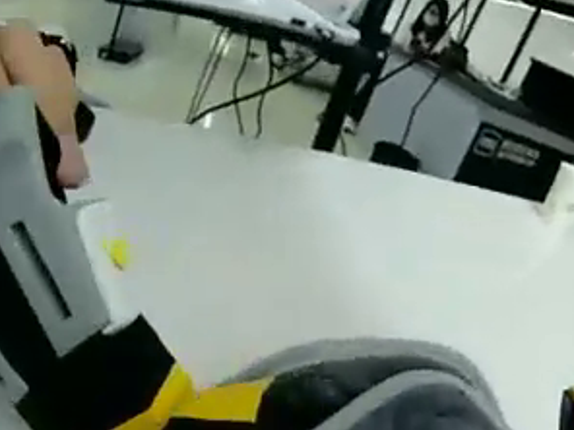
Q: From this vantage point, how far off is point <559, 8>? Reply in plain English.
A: Point <559, 8> lies at roughly 311.8 cm from the camera.
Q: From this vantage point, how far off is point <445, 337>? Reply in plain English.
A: Point <445, 337> lies at roughly 23.5 cm from the camera.
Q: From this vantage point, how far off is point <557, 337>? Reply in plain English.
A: Point <557, 337> lies at roughly 25.7 cm from the camera.
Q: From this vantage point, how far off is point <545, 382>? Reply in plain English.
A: Point <545, 382> lies at roughly 21.3 cm from the camera.
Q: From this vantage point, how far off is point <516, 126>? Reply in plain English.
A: Point <516, 126> lies at roughly 184.5 cm from the camera.
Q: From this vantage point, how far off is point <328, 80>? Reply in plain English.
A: Point <328, 80> lies at roughly 439.6 cm from the camera.
